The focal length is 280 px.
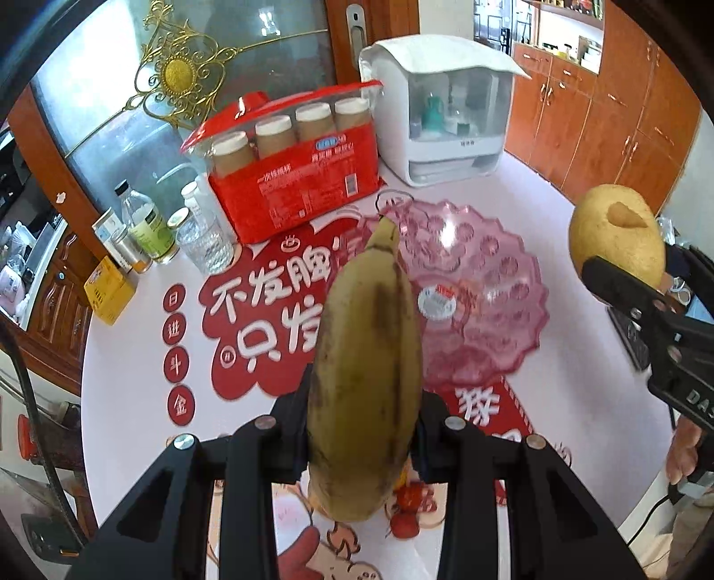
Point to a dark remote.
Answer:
[633, 343]

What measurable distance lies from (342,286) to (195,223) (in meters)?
0.49

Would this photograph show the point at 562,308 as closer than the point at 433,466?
No

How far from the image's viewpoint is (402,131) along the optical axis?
0.39 m

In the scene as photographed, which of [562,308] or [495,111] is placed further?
[495,111]

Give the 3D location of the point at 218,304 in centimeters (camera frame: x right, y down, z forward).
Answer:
(-21.9, 0.2, 40.3)

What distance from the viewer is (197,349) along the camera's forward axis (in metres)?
0.36

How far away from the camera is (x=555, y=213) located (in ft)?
1.48

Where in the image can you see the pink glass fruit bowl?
(482, 290)

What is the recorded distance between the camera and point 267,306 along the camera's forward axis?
1.284 feet

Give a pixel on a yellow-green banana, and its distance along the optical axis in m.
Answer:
[367,357], 0.066 m

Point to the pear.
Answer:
(617, 234)

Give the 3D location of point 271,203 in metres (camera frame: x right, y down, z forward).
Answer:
(-0.134, -0.157, 0.402)

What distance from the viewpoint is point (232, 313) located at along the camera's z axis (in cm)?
39.1

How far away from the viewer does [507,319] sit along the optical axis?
0.31 m

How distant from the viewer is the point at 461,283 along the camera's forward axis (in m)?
0.38

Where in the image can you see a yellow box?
(109,285)

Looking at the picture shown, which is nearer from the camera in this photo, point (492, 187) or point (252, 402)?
point (252, 402)

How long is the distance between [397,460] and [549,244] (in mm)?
506

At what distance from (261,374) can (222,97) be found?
1.667 feet

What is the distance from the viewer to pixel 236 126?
0.30 m

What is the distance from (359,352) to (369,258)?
0.089 feet

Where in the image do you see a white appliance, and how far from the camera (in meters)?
[446,116], 0.389 meters
